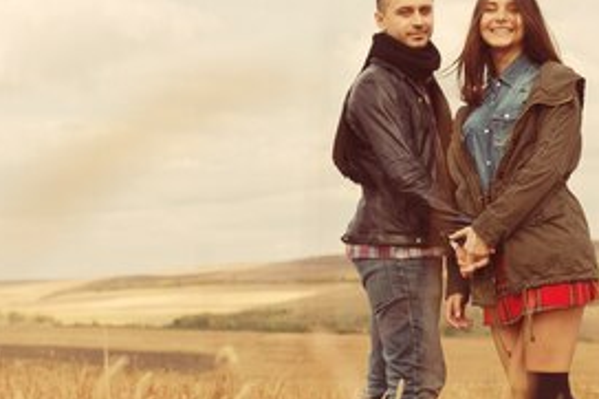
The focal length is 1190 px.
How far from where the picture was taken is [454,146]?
4435 mm

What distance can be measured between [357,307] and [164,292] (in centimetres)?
4636

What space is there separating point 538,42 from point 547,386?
124 centimetres

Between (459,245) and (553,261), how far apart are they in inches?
13.4

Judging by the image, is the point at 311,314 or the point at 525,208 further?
the point at 525,208

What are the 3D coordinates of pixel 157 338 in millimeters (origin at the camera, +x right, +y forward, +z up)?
(-3523, 30125, -3478)

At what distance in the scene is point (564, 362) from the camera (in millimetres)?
4106

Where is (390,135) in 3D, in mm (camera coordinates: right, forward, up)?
(332, 4299, 231)

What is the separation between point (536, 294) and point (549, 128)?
22.9 inches

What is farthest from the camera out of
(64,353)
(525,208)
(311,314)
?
(64,353)

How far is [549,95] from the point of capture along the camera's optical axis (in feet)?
13.4

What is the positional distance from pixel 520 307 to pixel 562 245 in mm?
273

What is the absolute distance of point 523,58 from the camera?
4307 mm

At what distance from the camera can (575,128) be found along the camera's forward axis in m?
4.13

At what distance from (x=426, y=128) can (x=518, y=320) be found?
32.7 inches

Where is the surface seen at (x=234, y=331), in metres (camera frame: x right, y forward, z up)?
(-1.86, 34.63, -3.83)

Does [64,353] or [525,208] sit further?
[64,353]

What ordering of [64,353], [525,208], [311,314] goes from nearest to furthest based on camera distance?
1. [311,314]
2. [525,208]
3. [64,353]

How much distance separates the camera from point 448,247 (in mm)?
4465

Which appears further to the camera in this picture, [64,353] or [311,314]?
[64,353]

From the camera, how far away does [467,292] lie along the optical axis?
448 cm

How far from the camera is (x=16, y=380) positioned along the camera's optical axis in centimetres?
887

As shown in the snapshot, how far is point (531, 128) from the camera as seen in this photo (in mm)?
4159
